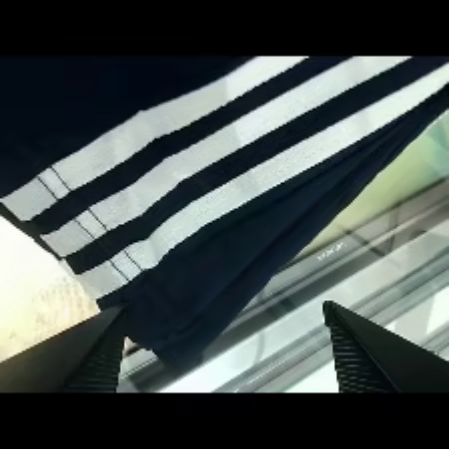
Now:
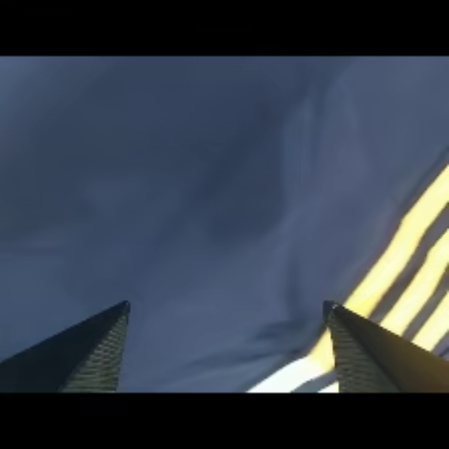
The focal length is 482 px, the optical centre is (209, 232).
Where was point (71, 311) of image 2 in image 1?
out of view
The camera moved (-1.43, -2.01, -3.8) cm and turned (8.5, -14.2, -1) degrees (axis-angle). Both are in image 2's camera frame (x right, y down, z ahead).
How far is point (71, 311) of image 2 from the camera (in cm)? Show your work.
In image 1: out of view, so can't triangulate
Estimated depth ≈ 22.2 cm
